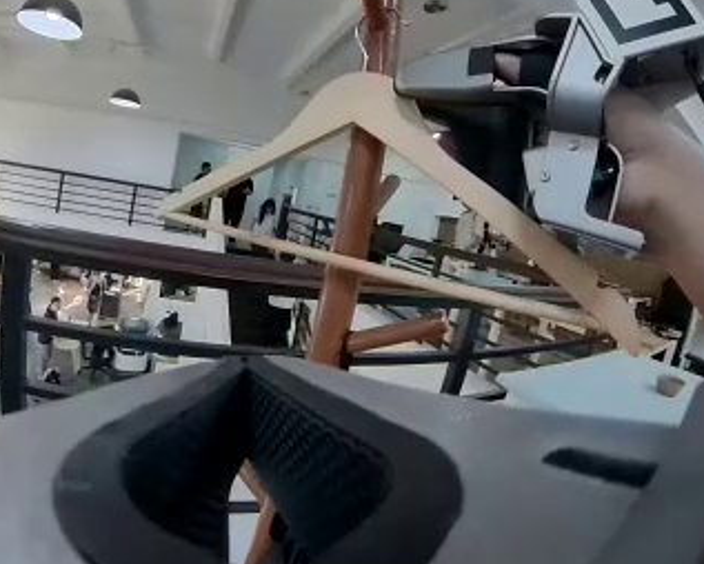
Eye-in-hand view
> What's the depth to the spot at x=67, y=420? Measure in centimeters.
5.8
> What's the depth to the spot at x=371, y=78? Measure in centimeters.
24.1
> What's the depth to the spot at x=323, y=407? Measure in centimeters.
8.4
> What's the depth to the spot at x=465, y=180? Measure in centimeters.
22.1
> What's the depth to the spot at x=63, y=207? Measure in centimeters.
437.7
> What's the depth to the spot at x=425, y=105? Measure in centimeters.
22.6
